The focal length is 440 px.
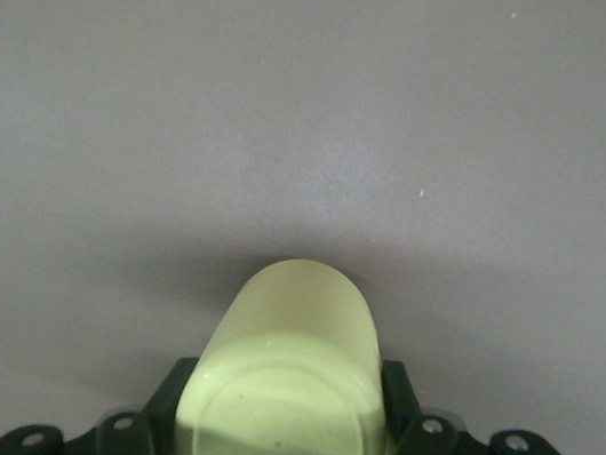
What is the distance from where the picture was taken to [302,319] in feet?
0.414

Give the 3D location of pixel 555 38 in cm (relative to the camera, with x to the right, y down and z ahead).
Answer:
(11.7, -8.8, 19.8)

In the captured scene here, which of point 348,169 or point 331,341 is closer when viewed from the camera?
point 331,341

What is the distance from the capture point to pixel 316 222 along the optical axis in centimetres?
20.3

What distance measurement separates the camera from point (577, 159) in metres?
0.197

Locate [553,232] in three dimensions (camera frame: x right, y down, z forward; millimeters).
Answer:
(115, 2, 197)

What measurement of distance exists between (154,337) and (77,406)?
0.048 m

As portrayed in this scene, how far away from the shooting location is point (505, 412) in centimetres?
19.8

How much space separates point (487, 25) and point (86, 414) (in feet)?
0.847

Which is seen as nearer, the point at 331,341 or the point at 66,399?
the point at 331,341

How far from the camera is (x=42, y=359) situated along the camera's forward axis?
209 mm

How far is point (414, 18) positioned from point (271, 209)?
0.111 metres

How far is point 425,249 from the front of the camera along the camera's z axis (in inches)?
7.88

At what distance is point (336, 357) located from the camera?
0.372 ft

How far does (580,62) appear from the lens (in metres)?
0.197

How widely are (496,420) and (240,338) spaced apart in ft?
0.472

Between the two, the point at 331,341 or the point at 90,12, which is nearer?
the point at 331,341

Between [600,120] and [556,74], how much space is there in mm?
30

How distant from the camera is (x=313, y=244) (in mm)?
203

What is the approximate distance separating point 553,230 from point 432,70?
92 millimetres

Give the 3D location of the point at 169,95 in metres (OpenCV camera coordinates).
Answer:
(-0.062, -0.061, 0.206)
